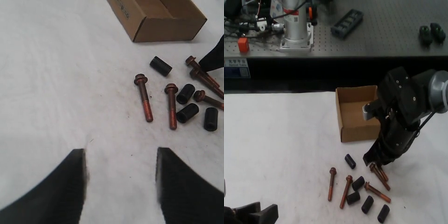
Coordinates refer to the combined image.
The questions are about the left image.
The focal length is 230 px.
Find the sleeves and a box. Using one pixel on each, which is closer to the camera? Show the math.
Sleeves: pixel (185, 93), depth ~ 34.0 cm
Box: pixel (166, 28), depth ~ 40.5 cm
Compare the depths: 34.0 < 40.5
Answer: sleeves
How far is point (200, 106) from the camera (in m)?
0.356
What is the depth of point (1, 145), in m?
0.220
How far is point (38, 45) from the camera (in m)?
0.313
